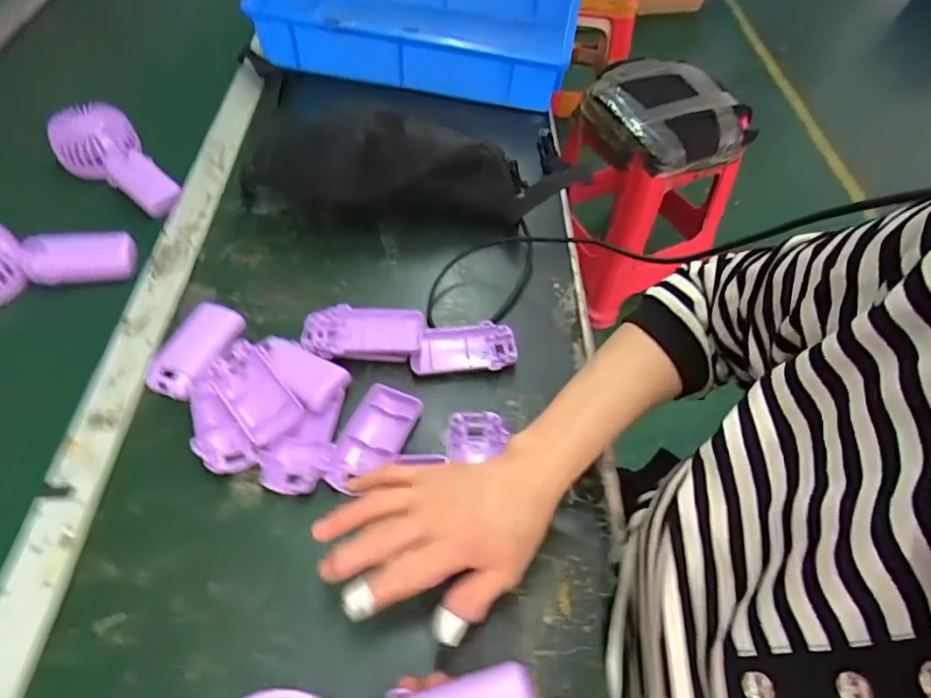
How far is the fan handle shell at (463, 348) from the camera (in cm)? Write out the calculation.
Endpoints: (410, 356), (517, 349)
Physical span ≈ 9.7 cm
Span in pixels = √((517 − 410)² + (356 − 349)²) = 107 px
Focal length ≈ 540 px
Distance from the camera = focal length × physical span / span in pixels = 540 × 9.7 / 107 = 49.0 cm
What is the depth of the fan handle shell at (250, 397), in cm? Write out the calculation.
Endpoints: (231, 351), (288, 433)
Physical span ≈ 8.1 cm
Span in pixels = √((288 − 231)² + (433 − 351)²) = 100 px
Distance from the camera = focal length × physical span / span in pixels = 540 × 8.1 / 100 = 43.7 cm
